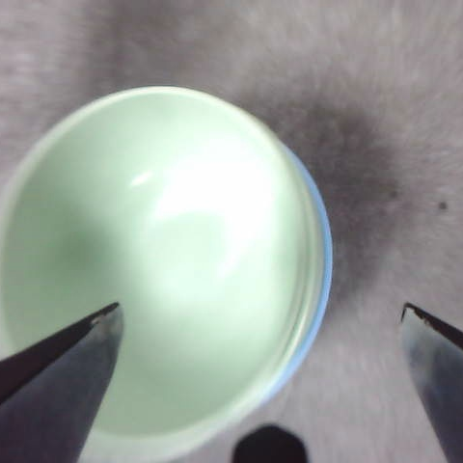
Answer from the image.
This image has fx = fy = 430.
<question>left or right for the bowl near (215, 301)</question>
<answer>left</answer>
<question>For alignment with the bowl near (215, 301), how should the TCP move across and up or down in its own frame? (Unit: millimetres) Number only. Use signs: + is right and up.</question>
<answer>(-23, -31)</answer>
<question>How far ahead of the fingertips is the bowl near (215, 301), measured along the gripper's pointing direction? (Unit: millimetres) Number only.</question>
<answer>70</answer>
